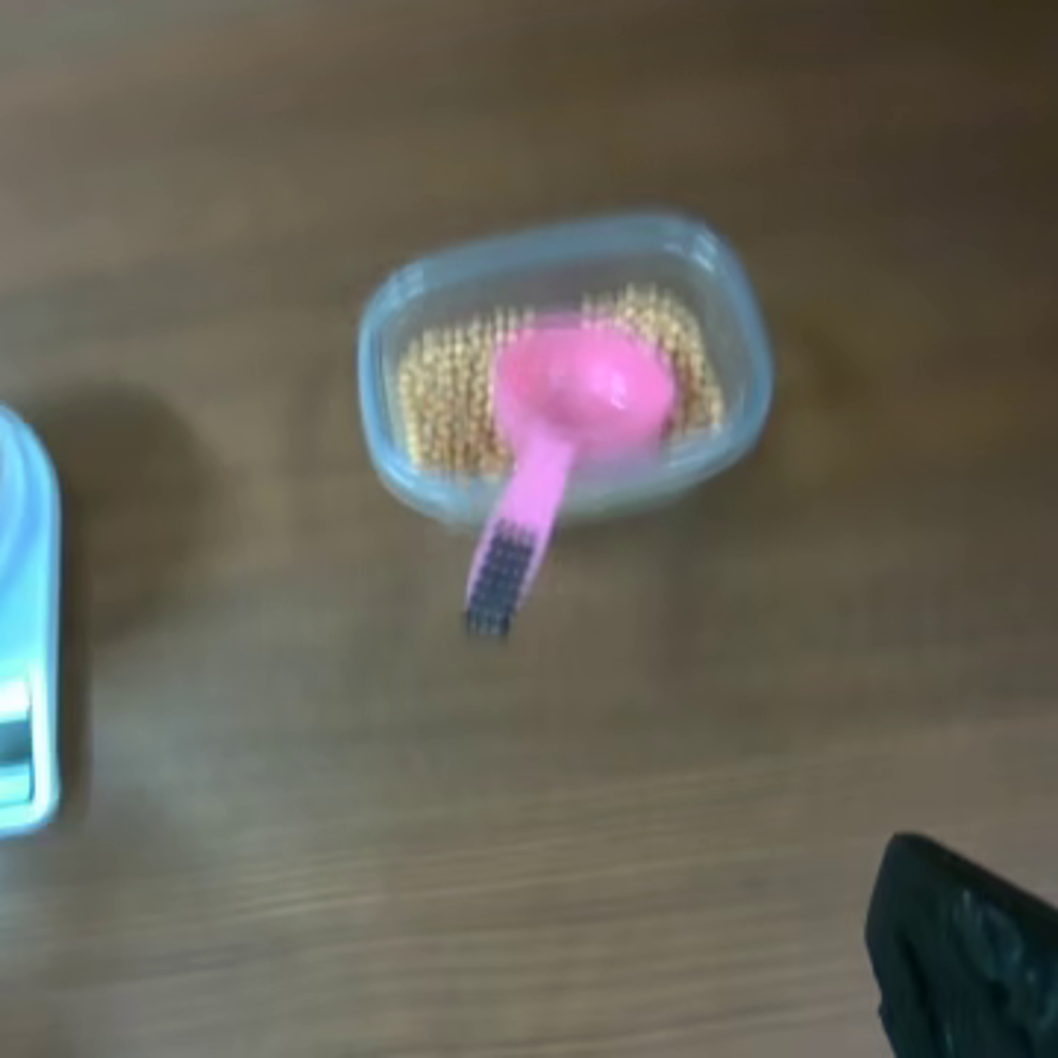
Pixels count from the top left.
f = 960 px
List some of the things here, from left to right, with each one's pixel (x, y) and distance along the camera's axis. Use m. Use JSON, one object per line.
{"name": "clear plastic container", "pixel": [553, 268], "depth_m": 0.413}
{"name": "pink measuring spoon", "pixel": [568, 395], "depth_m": 0.418}

